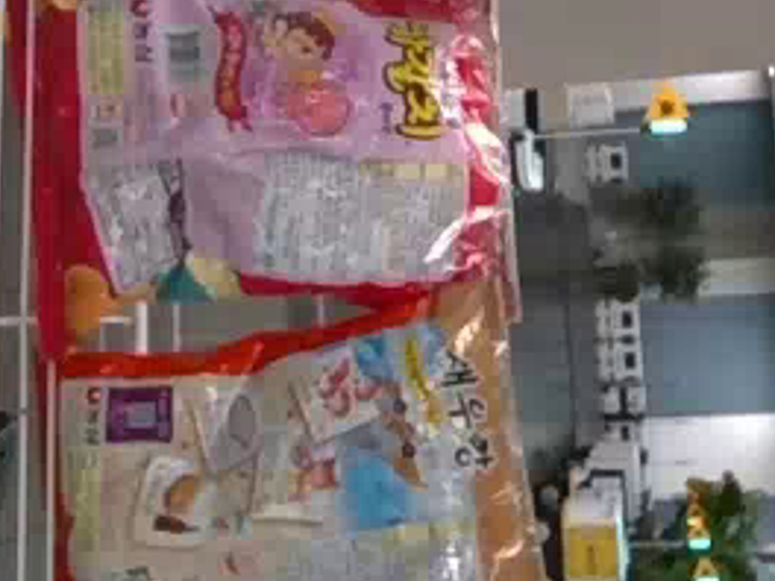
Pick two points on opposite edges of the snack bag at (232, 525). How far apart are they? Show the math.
True span ≈ 20.0 cm
Opposite edges: (60, 556), (523, 474)
Span in pixels = √((523 − 60)² + (556 − 474)²) = 470 px
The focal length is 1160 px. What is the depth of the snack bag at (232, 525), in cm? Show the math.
Depth = focal length × true span ÷ span in pixels = 1160 × 20.0 ÷ 470 = 49.4 cm
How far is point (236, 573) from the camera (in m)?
0.493
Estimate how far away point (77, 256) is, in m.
0.484
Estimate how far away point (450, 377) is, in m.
0.512
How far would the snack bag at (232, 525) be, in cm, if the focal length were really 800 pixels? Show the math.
Depth = focal length × true span ÷ span in pixels = 800 × 20.0 ÷ 470 = 34.0 cm
